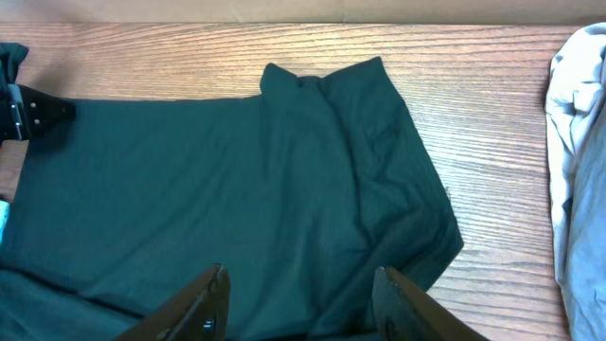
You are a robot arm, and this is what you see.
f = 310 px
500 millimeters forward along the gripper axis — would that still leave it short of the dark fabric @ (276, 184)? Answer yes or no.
no
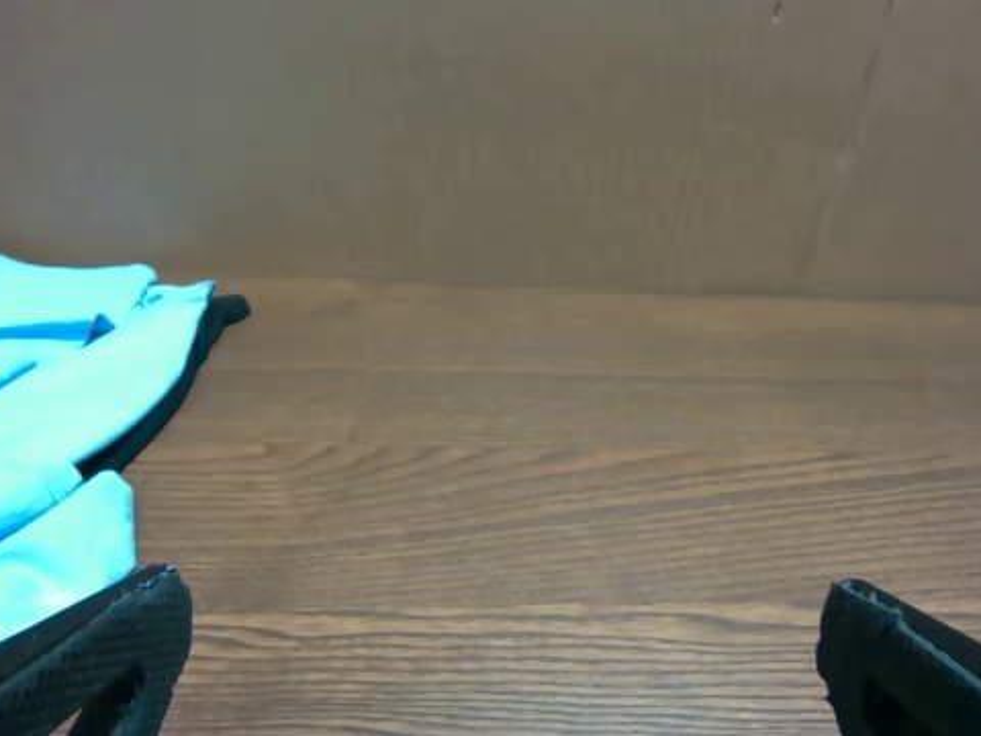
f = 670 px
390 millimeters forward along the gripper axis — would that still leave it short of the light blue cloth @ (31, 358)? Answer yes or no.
no
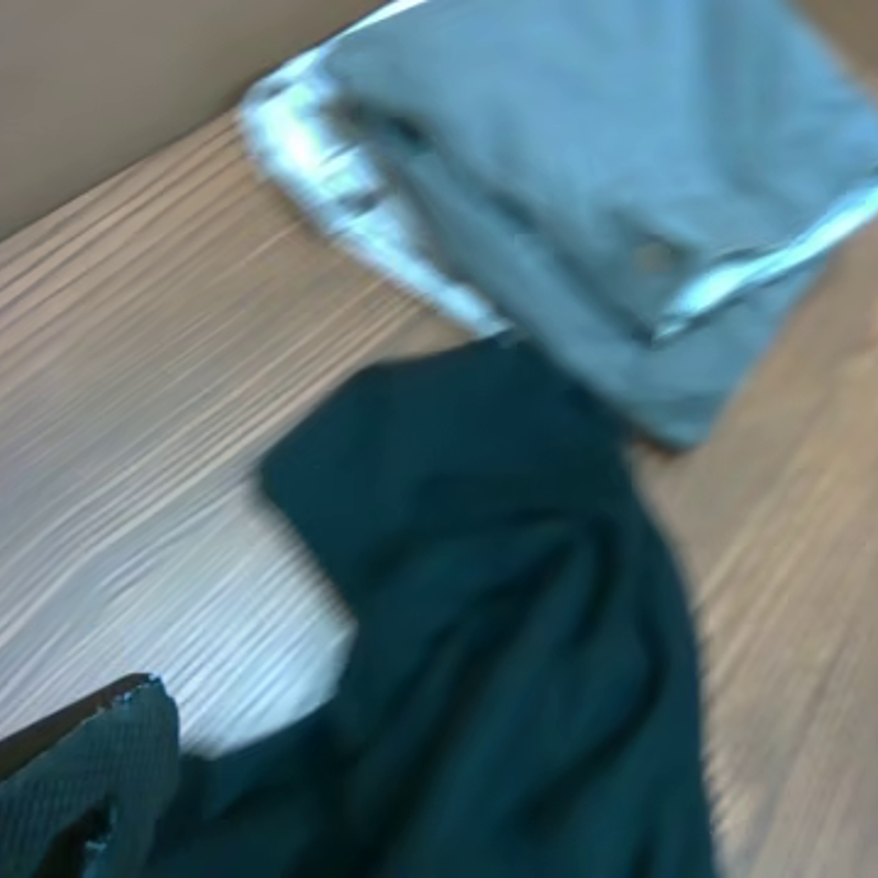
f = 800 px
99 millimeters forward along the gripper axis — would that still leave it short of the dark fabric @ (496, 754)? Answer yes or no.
yes
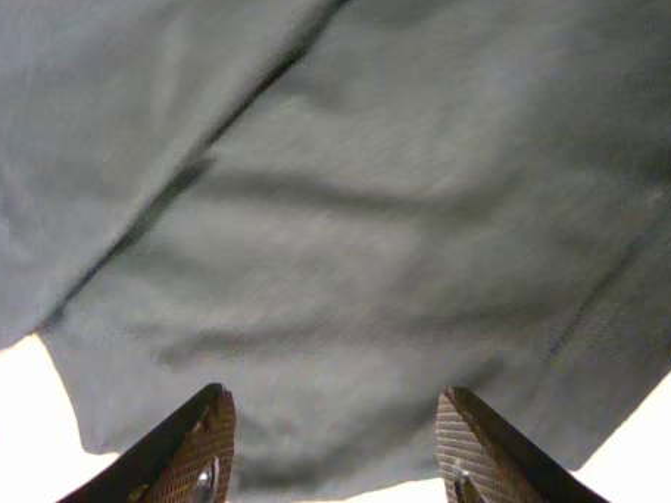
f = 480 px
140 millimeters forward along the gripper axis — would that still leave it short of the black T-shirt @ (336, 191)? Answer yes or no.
no
